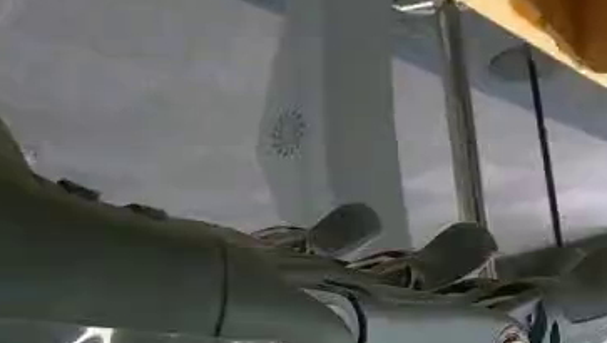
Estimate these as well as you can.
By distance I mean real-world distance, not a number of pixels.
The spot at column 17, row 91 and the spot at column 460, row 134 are 1.44m apart.
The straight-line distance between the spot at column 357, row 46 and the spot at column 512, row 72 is 1.21m.
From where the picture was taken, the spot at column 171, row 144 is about 2.93m away.
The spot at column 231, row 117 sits 2.71m from the camera.
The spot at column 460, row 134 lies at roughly 1.62m from the camera.
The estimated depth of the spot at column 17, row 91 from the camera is 2.38m.
